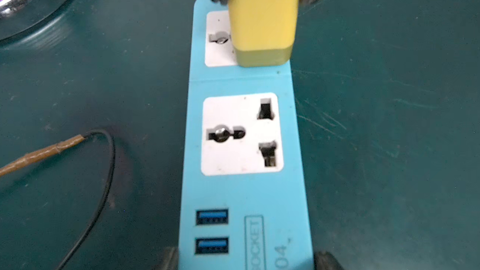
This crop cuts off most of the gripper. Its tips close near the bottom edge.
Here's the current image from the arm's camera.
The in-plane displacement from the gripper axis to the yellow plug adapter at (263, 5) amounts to 0.5 cm right and 8.4 cm up.
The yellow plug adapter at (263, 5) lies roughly 8.8 cm from the fingertips.
